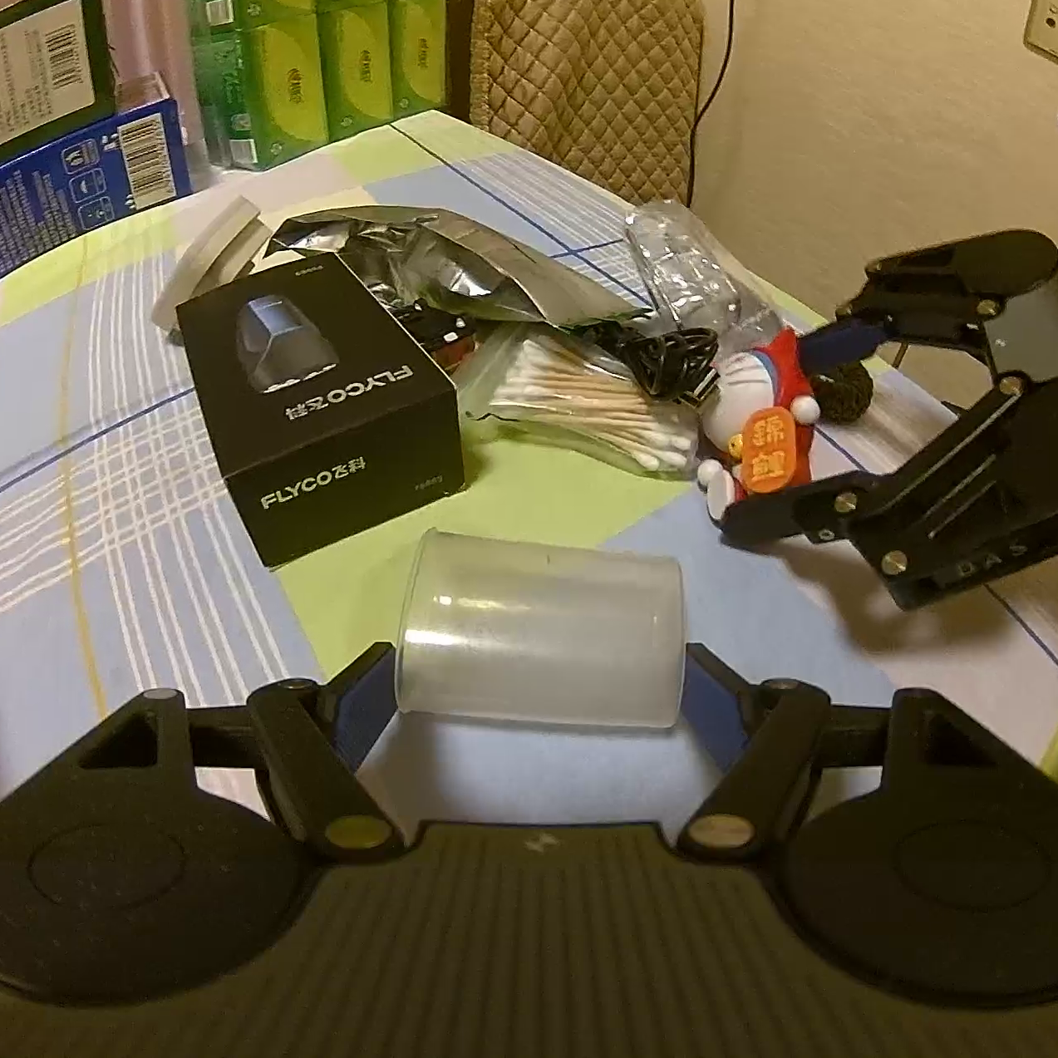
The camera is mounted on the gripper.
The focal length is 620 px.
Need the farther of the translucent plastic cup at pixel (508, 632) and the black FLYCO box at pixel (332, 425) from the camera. black FLYCO box
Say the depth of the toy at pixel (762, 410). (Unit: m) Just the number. 0.205
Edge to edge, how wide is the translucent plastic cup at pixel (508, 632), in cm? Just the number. 4.6
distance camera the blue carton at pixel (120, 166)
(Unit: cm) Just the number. 34.4
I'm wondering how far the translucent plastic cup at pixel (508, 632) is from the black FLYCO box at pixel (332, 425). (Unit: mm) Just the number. 84
